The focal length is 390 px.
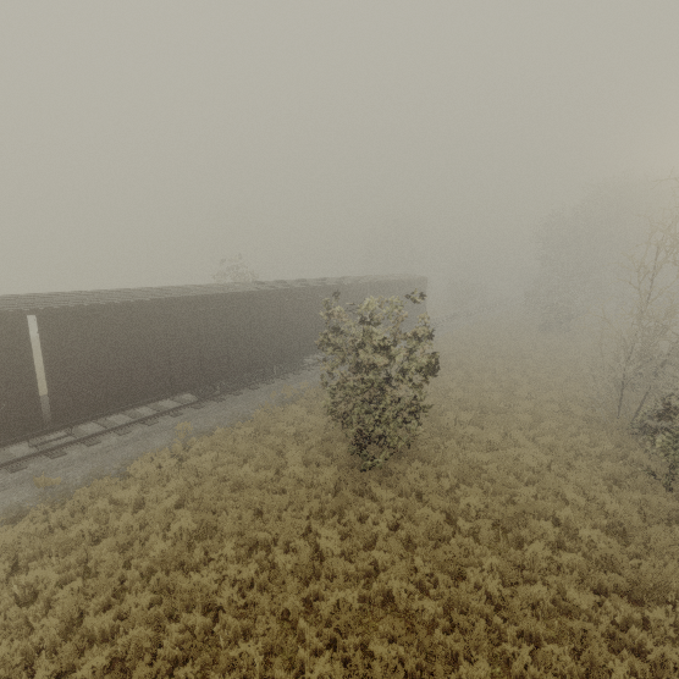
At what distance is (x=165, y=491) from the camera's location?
36.9ft

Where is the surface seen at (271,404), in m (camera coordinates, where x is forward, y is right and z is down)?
(17.08, -2.98, 2.88)

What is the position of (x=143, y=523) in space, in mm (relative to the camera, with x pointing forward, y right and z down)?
(10012, -5066, 4755)

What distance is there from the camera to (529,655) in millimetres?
6896

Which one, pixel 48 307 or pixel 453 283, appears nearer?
pixel 48 307

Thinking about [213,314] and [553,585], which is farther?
[213,314]

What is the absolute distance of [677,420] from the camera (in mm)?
11187

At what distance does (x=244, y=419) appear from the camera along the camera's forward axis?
53.2 ft

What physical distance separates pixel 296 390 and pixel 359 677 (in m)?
13.4

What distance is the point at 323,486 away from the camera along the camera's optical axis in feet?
37.8

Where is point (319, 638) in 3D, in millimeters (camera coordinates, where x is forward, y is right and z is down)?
(7126, -372, 5482)

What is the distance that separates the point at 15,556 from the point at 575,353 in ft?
99.8

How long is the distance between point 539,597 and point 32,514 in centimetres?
1220

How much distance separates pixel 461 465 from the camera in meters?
12.9

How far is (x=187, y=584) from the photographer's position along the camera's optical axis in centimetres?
761

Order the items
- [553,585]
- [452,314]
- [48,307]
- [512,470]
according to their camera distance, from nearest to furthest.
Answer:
[553,585]
[48,307]
[512,470]
[452,314]

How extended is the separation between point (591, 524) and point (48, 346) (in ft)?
50.6

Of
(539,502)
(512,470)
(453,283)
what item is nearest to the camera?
(539,502)

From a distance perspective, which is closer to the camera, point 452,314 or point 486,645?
point 486,645

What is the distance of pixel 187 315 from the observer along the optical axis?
48.5 ft

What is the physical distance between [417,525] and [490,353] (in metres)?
20.8

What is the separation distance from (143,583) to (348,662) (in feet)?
15.3
